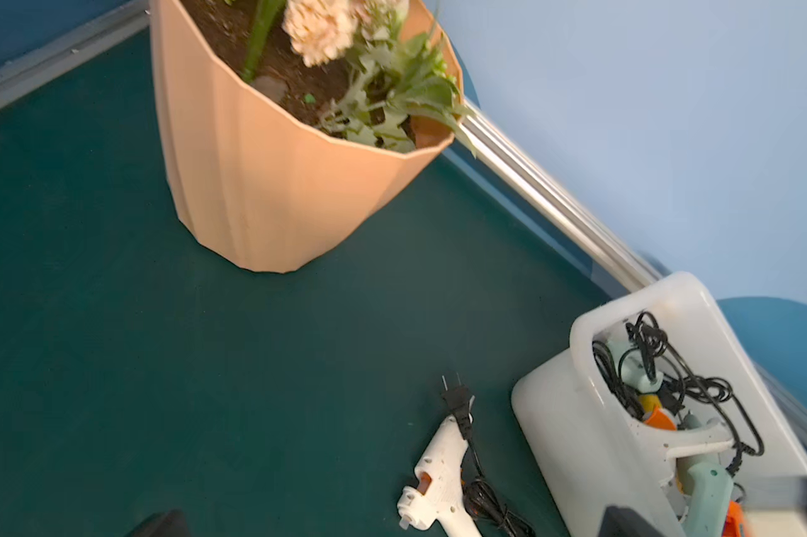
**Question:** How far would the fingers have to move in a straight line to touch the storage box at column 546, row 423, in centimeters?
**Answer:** 33.2

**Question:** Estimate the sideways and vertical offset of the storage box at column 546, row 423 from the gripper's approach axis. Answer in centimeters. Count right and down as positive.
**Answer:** (13.6, 20.1)

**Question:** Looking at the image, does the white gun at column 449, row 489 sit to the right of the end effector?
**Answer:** Yes

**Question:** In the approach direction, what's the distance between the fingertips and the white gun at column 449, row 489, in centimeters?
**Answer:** 16.8

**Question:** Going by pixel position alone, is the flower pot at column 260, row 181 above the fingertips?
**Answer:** Yes

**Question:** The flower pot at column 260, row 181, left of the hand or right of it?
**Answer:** left

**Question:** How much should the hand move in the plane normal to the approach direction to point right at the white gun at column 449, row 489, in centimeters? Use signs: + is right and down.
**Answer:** (4.1, 20.8)

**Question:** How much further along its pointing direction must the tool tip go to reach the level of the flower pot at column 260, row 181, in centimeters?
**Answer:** 16.8

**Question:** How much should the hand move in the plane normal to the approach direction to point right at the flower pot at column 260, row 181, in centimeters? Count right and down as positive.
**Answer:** (-7.6, -2.6)

